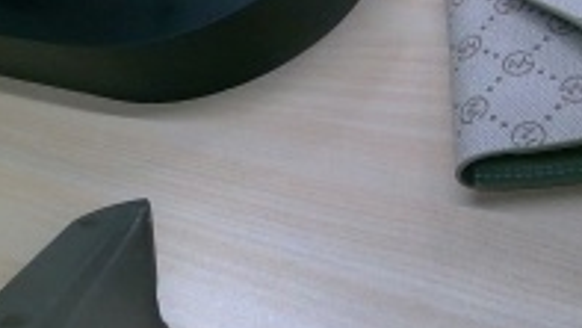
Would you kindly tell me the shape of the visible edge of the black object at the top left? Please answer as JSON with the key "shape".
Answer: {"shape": "curved"}
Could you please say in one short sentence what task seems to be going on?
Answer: The gripper may be moving to pick up the patterned item on the right, though this view alone doesn't make it certain.
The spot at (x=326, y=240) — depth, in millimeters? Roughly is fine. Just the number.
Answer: 186
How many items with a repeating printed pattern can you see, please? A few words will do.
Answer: Just one item.
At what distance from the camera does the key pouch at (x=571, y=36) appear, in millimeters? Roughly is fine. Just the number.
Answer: 174
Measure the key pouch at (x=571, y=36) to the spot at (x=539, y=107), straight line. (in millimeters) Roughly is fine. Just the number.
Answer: 24
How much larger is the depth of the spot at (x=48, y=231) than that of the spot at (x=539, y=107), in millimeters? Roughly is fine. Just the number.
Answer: 57
